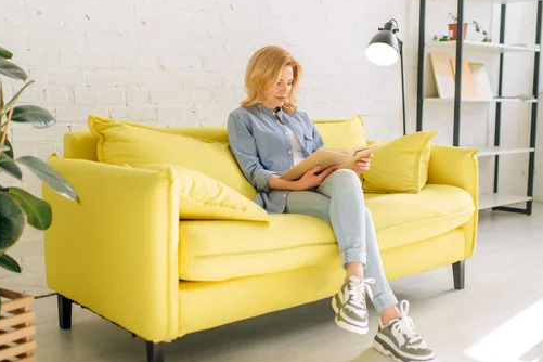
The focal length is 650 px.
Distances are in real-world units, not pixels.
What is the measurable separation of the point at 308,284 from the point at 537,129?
147 inches

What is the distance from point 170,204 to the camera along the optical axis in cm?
175

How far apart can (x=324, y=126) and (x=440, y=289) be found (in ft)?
2.94

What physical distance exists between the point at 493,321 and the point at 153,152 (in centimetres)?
141

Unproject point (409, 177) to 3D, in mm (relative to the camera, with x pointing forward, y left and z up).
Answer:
(2749, -582, 16)

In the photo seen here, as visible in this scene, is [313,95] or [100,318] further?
[313,95]

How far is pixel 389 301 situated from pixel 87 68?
1.58 meters

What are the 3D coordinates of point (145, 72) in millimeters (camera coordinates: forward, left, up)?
(2915, 567, 491)

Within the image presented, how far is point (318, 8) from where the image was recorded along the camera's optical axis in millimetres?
3591

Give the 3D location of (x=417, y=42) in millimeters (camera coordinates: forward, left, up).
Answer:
(4240, -952, 900)

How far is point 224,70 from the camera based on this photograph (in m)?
3.21

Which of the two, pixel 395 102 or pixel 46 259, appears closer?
pixel 46 259

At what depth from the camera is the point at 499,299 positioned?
270 cm

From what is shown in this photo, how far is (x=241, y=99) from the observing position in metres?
3.31

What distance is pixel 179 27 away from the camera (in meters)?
3.00

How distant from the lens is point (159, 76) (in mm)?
2966

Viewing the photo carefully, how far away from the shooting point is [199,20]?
3071 mm

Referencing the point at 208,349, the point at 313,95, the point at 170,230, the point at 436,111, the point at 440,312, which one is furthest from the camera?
the point at 436,111

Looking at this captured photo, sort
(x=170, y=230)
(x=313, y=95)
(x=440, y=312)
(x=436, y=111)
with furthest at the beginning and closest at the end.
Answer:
(x=436, y=111)
(x=313, y=95)
(x=440, y=312)
(x=170, y=230)

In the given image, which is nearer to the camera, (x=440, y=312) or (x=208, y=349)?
(x=208, y=349)

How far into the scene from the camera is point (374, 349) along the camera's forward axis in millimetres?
2152

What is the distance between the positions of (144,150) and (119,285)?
0.56 meters

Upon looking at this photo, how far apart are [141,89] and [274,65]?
733mm
